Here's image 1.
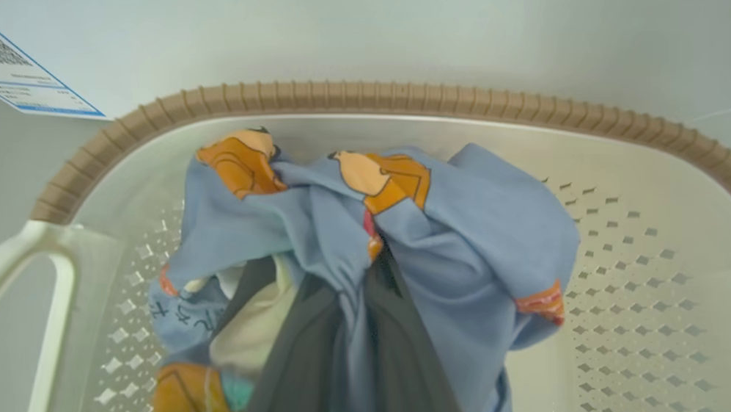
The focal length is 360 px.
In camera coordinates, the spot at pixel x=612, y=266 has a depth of 7.7 inches.
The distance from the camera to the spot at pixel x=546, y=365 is 9.5 inches.
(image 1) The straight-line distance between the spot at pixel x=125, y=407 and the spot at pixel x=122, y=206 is 3.6 inches.
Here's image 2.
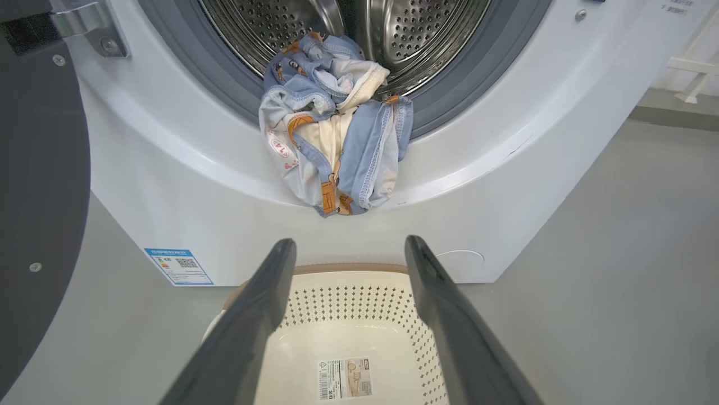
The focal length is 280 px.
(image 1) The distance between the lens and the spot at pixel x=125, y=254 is 6.1 inches.
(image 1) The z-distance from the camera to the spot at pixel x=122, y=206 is 5.7 inches.
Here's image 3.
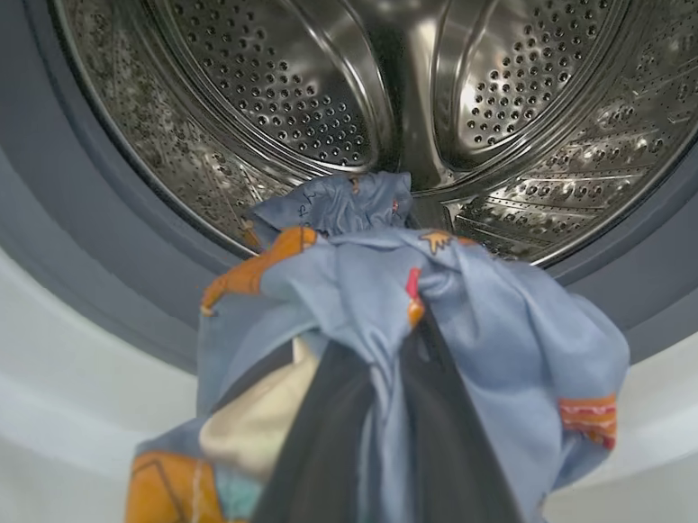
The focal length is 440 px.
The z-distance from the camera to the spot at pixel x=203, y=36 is 16.6 inches.
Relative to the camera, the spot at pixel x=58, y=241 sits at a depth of 6.1 inches.
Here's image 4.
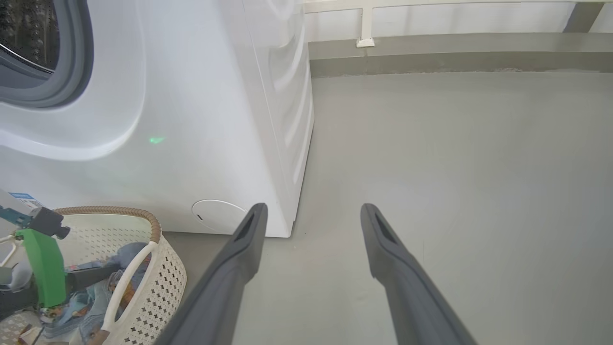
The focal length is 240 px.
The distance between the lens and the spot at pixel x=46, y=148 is 12.8 inches.
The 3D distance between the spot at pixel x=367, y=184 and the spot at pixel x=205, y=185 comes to 11.9 inches.
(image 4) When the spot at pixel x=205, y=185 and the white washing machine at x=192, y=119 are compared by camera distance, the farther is the spot at pixel x=205, y=185.
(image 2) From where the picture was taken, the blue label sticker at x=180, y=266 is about 15.7 inches away.
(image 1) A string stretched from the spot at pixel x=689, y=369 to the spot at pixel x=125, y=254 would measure 10.1 inches.
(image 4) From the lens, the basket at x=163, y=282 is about 12.3 inches away.
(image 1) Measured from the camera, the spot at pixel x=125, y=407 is 6.4 inches away.
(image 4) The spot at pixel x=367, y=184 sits 18.7 inches from the camera.
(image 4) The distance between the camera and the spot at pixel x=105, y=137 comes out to 11.7 inches.
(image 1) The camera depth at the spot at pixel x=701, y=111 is 6.4 inches.
